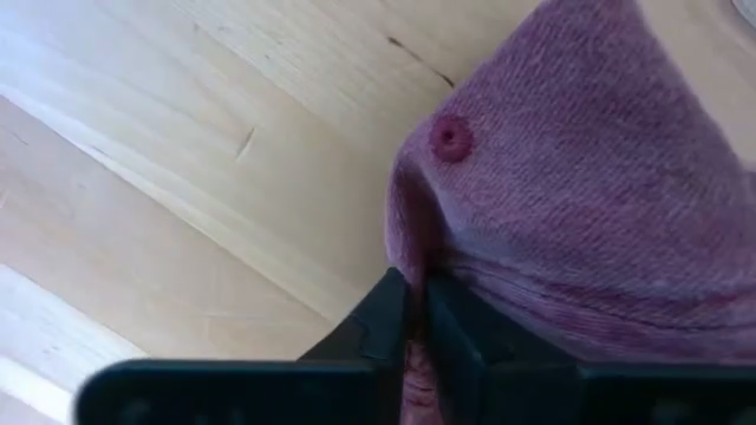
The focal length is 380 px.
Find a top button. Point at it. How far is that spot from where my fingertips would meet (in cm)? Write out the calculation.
Where the fingertips would meet: pixel (416, 282), depth ≈ 11.0 cm
Top button: pixel (450, 137), depth ≈ 9.7 cm
Forward = object depth - fingertip depth = 9.7 - 11.0 = -1.3 cm
Right of the fingertips ≈ 0.8 cm
Down from the fingertips ≈ -3.9 cm
Distance = √(forward² + right² + down²) = √((-1.3)² + 0.8² + (-3.9)²) = 4.2 cm
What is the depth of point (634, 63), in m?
0.091
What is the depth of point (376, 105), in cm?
9.4
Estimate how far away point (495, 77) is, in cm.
9.3
